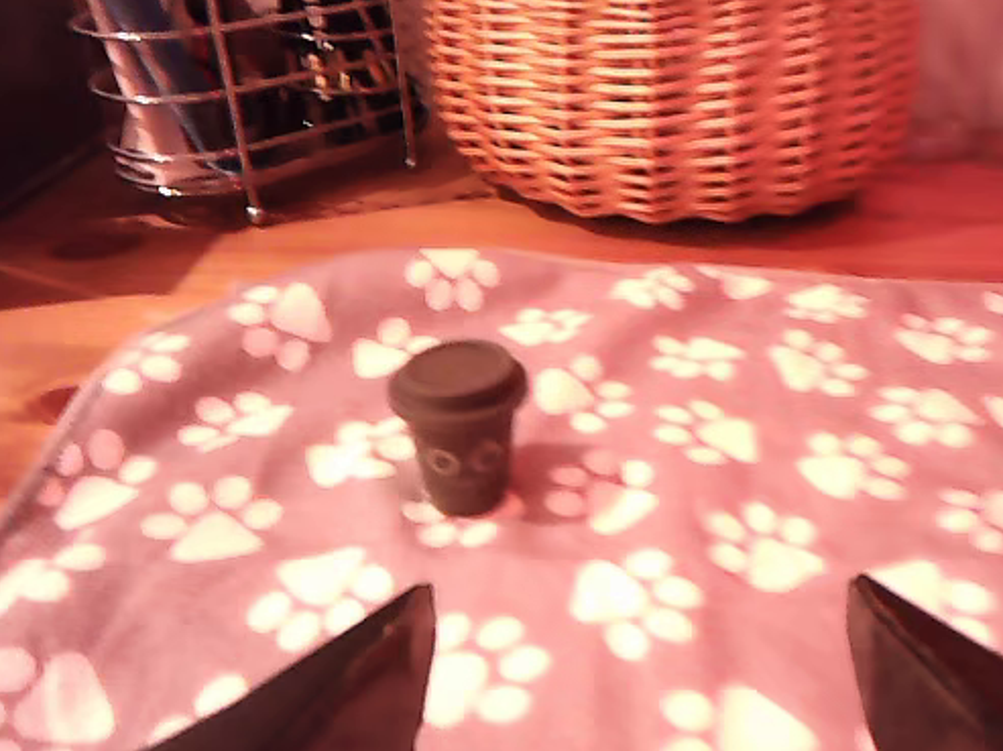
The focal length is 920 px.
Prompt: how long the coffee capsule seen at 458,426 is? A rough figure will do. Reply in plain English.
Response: Somewhere around 5cm.

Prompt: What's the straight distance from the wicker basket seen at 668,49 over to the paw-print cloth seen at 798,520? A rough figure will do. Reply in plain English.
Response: About 19cm, straight-line.

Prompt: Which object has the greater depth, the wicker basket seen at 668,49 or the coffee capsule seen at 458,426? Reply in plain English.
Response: The wicker basket sits farther back.

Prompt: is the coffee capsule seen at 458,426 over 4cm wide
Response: no

